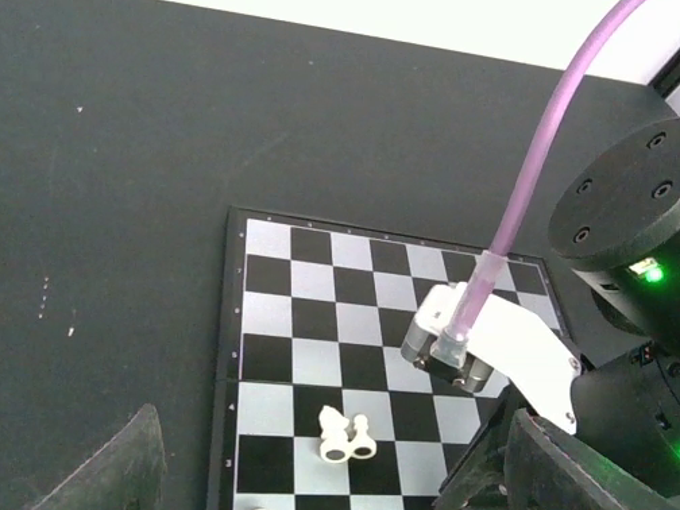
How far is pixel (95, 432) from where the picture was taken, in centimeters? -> 28.4 cm.
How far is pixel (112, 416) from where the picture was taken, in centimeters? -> 29.2 cm.
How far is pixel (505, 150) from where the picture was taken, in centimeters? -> 59.0 cm.
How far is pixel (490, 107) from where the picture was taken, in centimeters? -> 64.0 cm.
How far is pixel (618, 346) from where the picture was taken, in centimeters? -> 45.5 cm.
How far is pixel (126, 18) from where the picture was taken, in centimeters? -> 52.2 cm.
